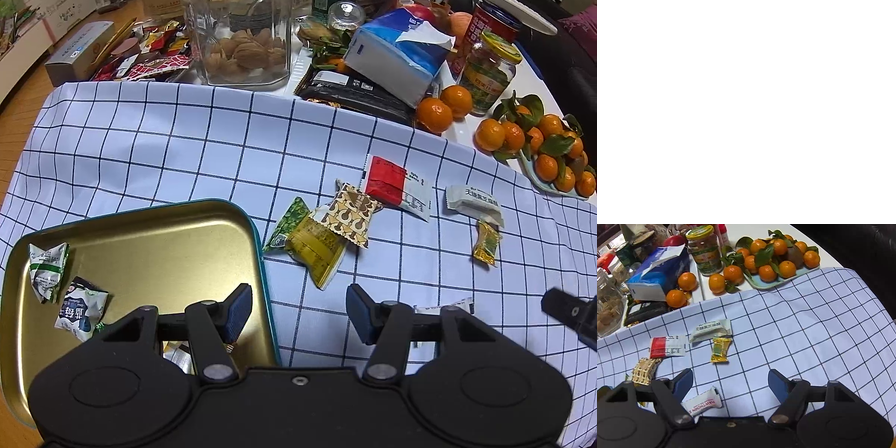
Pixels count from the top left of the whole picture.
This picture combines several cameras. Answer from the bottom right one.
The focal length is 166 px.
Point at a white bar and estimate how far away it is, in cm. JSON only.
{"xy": [710, 331], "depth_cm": 28.8}
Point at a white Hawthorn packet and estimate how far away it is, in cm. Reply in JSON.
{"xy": [704, 403], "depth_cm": 22.8}
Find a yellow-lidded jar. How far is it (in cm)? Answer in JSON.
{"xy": [706, 249], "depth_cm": 33.4}
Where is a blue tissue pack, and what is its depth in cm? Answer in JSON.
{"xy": [659, 274], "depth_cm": 31.5}
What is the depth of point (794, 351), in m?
0.258
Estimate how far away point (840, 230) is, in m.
0.535
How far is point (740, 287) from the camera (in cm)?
36.0
